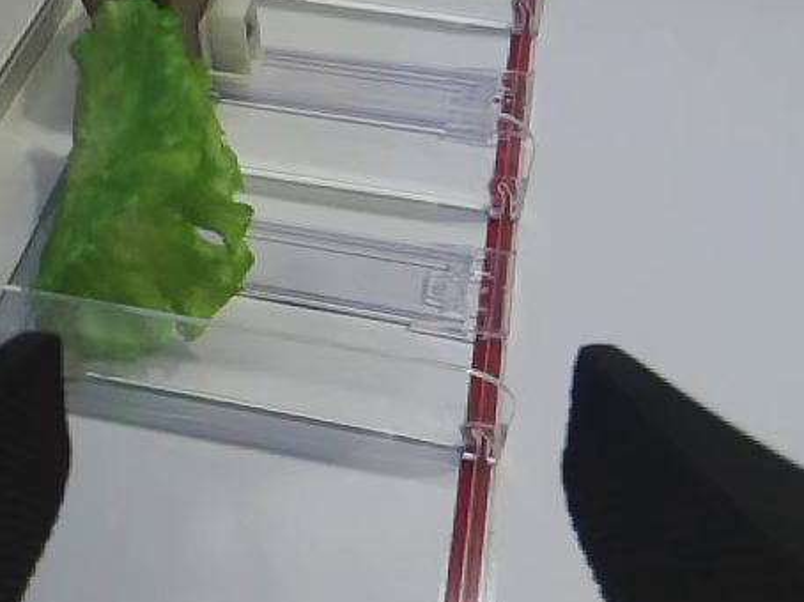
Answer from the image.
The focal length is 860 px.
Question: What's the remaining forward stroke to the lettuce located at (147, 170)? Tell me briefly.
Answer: Approx. 0.16 m.

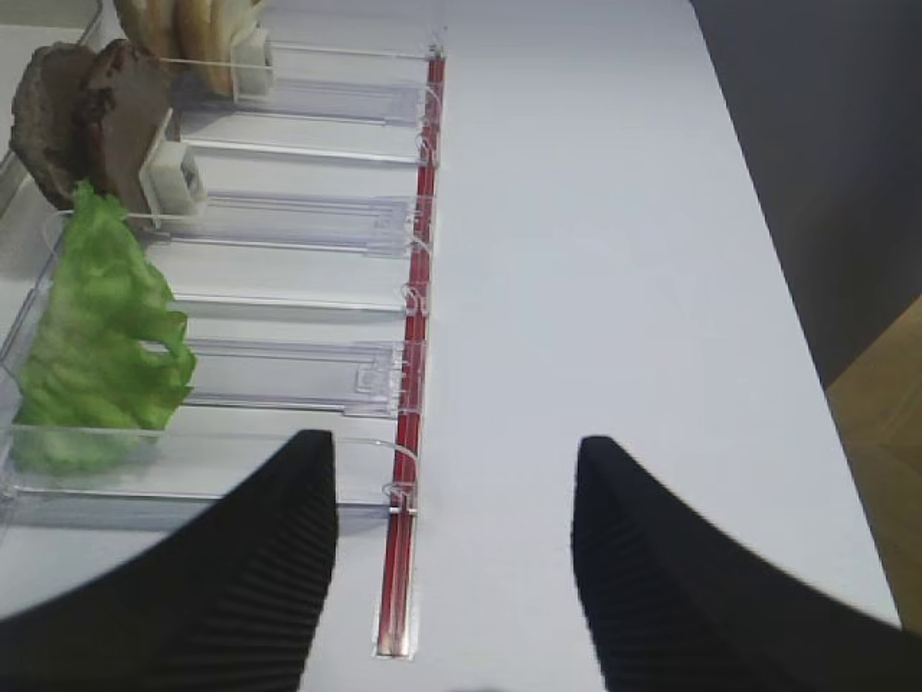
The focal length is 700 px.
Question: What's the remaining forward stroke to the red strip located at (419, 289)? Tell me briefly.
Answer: Approx. 0.25 m.

